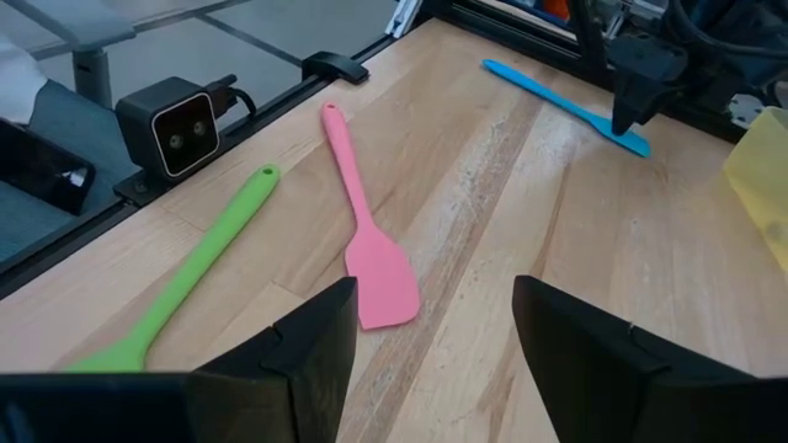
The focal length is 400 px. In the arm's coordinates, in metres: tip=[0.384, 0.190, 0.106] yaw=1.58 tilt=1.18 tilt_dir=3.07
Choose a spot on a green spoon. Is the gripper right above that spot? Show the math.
Green spoon: pixel (121, 358)
Spot straight below the gripper: (374, 430)
Error right in the image: about -0.116 m
Error up in the image: about 0.019 m
Image right, in the arm's axes = (cos(yaw), sin(yaw)) = (cos(1.58), sin(1.58)) = (-0.009, 1.000)
Image up, in the arm's axes = (-sin(yaw), cos(yaw)) = (-1.000, -0.009)
Move = error right * image right + error up * image up = -0.116 * (-0.009, 1.000) + 0.019 * (-1.000, -0.009) = (-0.018, -0.116) m
Goal = tip + move = (0.384, 0.190) + (-0.018, -0.116) = (0.366, 0.074) m
Length of the move = sqrt((-0.018)^2 + (-0.116)^2) = 0.117 m
Lined up (within 0.02 m)? 0.117 >= 0.02, so no
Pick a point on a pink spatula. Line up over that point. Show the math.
Pink spatula: pixel (376, 259)
Spot straight below the gripper: (374, 430)
Error right in the image: about -0.005 m
Error up in the image: about 0.095 m
Image right, in the arm's axes = (cos(yaw), sin(yaw)) = (cos(1.58), sin(1.58)) = (-0.009, 1.000)
Image up, in the arm's axes = (-sin(yaw), cos(yaw)) = (-1.000, -0.009)
Move = error right * image right + error up * image up = -0.005 * (-0.009, 1.000) + 0.095 * (-1.000, -0.009) = (-0.095, -0.006) m
Goal = tip + move = (0.384, 0.190) + (-0.095, -0.006) = (0.289, 0.184) m
Length of the move = sqrt((-0.095)^2 + (-0.006)^2) = 0.095 m
Lined up before the move (within 0.02 m)? 0.095 >= 0.02, so no
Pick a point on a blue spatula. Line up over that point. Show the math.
Blue spatula: pixel (631, 140)
Spot straight below the gripper: (374, 430)
Error right in the image: about 0.260 m
Error up in the image: about 0.301 m
Image right, in the arm's axes = (cos(yaw), sin(yaw)) = (cos(1.58), sin(1.58)) = (-0.009, 1.000)
Image up, in the arm's axes = (-sin(yaw), cos(yaw)) = (-1.000, -0.009)
Move = error right * image right + error up * image up = 0.260 * (-0.009, 1.000) + 0.301 * (-1.000, -0.009) = (-0.303, 0.257) m
Goal = tip + move = (0.384, 0.190) + (-0.303, 0.257) = (0.081, 0.447) m
Length of the move = sqrt((-0.303)^2 + 0.257^2) = 0.397 m
Lined up before the move (within 0.02 m)? 0.397 >= 0.02, so no
